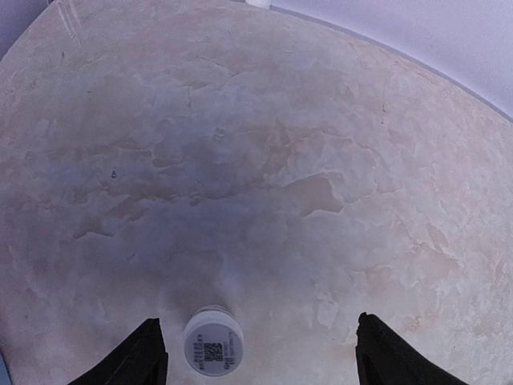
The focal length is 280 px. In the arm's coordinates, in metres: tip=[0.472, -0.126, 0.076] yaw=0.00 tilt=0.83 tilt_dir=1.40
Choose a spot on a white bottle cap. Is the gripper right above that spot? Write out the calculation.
White bottle cap: pixel (212, 332)
Going straight down, the gripper lands at: (240, 319)
Error right in the picture ≈ -0.017 m
Error up in the picture ≈ -0.002 m
Picture right, in the arm's axes = (cos(yaw), sin(yaw)) = (cos(0.00), sin(0.00)) = (1.000, 0.000)
Picture up, in the arm's axes = (-sin(yaw), cos(yaw)) = (0.000, 1.000)
Move = error right · picture right + error up · picture up = -0.017 · (1.000, 0.000) + (-0.002) · (0.000, 1.000) = (-0.017, -0.002) m
New position = tip + move = (0.472, -0.126) + (-0.017, -0.002) = (0.455, -0.128) m
Length of the move = √((-0.017)² + (-0.002)²) = 0.017 m
Lined up (within 0.02 m)? 0.017 < 0.02, so yes
